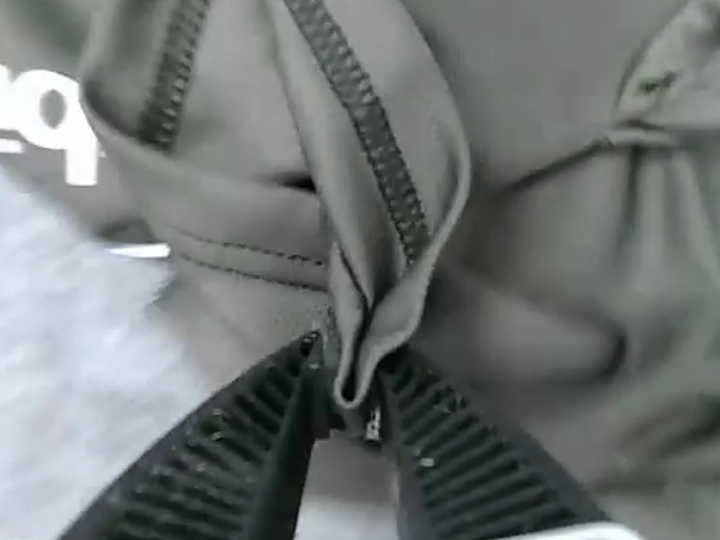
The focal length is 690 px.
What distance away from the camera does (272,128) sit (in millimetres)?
148

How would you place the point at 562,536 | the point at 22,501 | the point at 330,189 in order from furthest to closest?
the point at 22,501 → the point at 330,189 → the point at 562,536

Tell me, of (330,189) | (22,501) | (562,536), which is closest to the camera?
(562,536)

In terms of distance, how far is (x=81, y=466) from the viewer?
179mm

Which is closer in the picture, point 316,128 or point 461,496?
point 461,496

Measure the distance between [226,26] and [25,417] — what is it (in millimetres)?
107

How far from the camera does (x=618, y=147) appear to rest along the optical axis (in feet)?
0.54

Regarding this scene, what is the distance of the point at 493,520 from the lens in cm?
8.6

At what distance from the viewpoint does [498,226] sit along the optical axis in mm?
164

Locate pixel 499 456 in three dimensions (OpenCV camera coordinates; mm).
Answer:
(19, 26, 96)

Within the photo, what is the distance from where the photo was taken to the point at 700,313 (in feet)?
0.53

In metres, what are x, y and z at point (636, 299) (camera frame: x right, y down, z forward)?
(0.065, 0.007, 0.161)

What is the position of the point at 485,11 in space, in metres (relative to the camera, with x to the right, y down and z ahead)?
(0.029, -0.060, 0.158)

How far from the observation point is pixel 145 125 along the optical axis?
15.3cm

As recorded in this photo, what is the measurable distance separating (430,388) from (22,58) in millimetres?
116

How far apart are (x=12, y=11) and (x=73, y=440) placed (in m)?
0.10

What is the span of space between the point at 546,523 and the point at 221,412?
48 millimetres

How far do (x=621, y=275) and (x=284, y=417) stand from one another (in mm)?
95

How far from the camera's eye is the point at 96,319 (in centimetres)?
17.6

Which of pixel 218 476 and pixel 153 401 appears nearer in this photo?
pixel 218 476

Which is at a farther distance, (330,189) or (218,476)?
(330,189)

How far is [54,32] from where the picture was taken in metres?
0.15

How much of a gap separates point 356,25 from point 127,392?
10.6 cm
